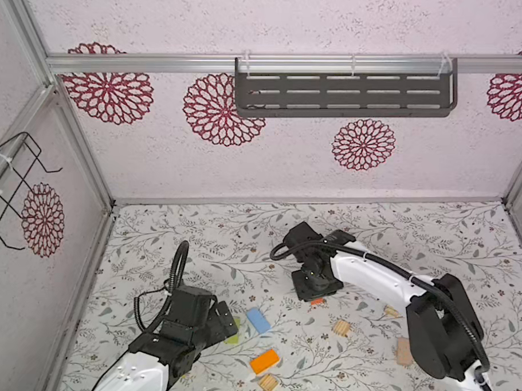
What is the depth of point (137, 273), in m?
1.082
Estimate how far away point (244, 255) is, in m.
1.116
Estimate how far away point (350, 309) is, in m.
1.018
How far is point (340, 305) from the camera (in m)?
1.022
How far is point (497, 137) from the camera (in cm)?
112.9
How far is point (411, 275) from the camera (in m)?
0.641
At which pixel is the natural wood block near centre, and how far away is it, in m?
(268, 383), 0.884 m
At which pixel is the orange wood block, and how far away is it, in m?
(259, 363), 0.926 m
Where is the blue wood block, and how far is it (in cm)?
(260, 322), 98.3 cm
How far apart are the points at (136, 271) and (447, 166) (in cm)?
89.4
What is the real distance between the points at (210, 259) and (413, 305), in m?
0.642
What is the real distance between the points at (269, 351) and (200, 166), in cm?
55.4
